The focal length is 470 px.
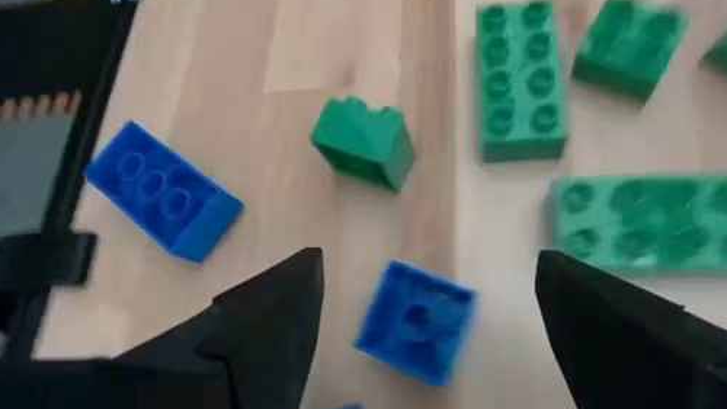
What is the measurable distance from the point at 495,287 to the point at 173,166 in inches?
5.47

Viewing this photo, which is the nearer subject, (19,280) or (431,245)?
(431,245)

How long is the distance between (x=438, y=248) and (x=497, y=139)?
0.047 m

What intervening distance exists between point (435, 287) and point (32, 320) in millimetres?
182

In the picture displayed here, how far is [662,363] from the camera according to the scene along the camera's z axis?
0.064 metres

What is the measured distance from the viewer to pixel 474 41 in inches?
8.18

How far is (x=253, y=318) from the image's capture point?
0.070 metres

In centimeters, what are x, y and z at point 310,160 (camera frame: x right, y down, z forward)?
(-2.3, -1.9, 21.0)

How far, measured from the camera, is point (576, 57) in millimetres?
176

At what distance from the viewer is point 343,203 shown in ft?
0.652

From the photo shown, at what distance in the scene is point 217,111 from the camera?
0.232 m

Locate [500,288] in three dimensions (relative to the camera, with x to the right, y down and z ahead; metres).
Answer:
(0.051, 0.031, 0.171)

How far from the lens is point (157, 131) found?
0.238 metres

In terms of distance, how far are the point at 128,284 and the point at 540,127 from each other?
0.185 m

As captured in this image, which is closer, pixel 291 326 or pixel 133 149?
pixel 291 326

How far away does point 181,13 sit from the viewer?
262mm
